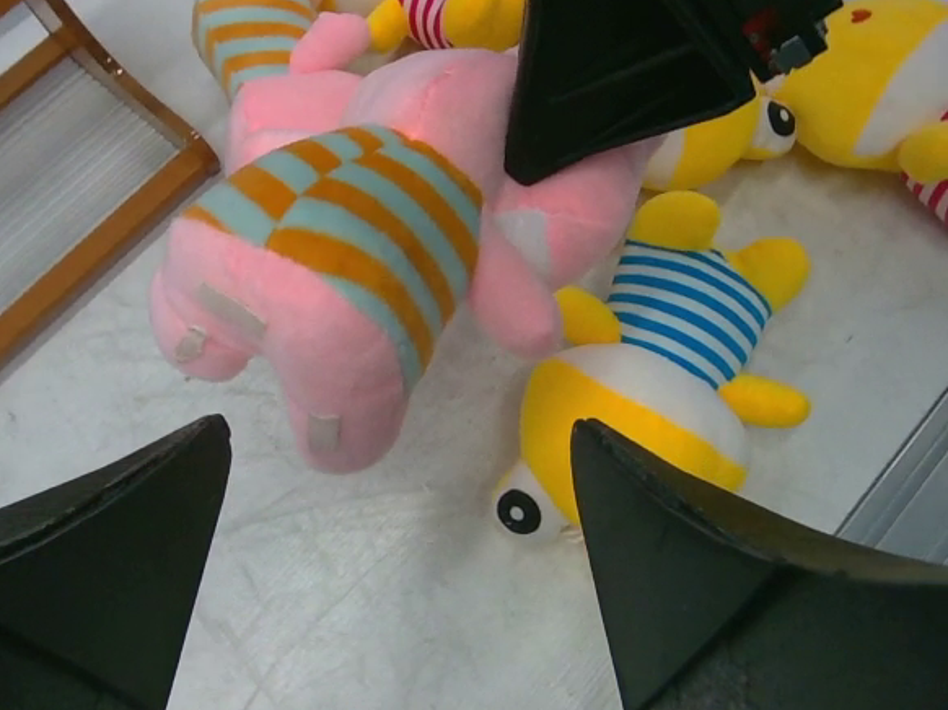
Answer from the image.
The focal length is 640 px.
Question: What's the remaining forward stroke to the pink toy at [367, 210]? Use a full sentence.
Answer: The gripper's remaining advance to be level with the pink toy at [367, 210] is 5.5 centimeters.

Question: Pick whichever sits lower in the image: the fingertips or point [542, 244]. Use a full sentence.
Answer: In the image, the fingertips appear lower than point [542, 244].

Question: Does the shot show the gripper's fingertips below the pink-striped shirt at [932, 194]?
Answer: Yes.

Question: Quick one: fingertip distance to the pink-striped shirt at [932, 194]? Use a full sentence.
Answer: The pink-striped shirt at [932, 194] is located 39.4 centimeters from the end effector's fingertips.

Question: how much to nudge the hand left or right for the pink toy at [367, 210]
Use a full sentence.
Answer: Laterally, the pink toy at [367, 210] lies away from the gripper tips by 1.1 centimeters to the left.

